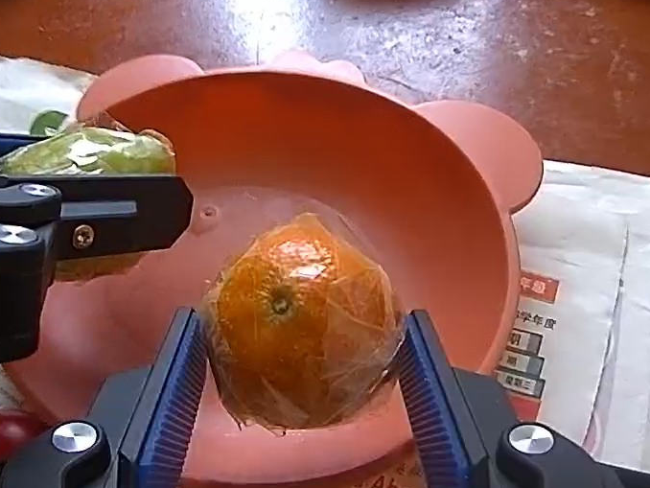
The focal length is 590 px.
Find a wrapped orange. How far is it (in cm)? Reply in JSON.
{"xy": [305, 321], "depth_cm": 9.4}
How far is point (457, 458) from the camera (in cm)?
7.3
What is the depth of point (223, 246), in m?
0.18
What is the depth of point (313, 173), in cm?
18.9
